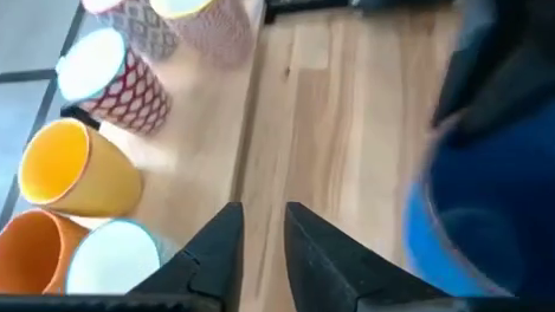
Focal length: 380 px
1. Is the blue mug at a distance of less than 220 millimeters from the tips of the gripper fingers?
yes
